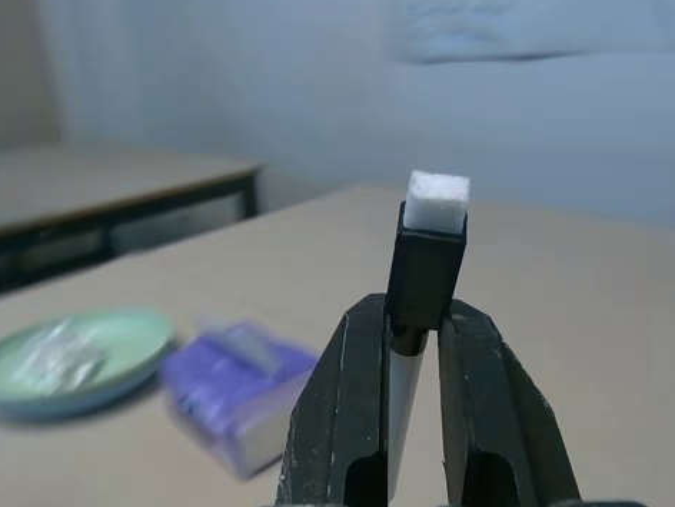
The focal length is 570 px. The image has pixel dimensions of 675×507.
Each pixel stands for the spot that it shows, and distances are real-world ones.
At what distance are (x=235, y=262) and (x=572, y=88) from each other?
92.2cm

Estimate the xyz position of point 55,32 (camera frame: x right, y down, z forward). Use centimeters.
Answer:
(-131.0, -102.7, 265.4)

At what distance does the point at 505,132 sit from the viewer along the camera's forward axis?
1475mm

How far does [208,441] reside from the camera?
1.453ft

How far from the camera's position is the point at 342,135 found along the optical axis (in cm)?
186.9

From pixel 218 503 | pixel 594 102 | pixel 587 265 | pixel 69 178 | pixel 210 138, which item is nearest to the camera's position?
pixel 218 503

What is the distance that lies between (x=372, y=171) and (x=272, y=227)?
0.844 meters

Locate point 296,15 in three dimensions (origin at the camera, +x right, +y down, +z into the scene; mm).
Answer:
(-127, -756, 1803)

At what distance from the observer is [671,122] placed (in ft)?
3.917

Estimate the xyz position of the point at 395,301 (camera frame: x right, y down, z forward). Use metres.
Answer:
(0.012, 0.010, 0.114)

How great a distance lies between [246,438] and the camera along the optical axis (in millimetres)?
417

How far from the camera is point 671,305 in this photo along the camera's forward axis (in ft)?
2.105

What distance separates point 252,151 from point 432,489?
1.929m

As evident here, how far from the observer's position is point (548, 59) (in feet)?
4.335

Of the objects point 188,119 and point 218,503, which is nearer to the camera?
point 218,503

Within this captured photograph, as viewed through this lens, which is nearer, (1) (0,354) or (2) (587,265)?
(1) (0,354)

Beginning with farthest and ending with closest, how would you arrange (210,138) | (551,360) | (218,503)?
(210,138) → (551,360) → (218,503)

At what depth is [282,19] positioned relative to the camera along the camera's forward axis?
6.061 ft

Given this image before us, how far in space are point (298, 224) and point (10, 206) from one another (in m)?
0.774

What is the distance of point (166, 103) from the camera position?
243.5cm

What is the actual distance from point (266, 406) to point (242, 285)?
14.83 inches

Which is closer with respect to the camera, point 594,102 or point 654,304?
point 654,304

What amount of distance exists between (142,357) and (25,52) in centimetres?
256.3
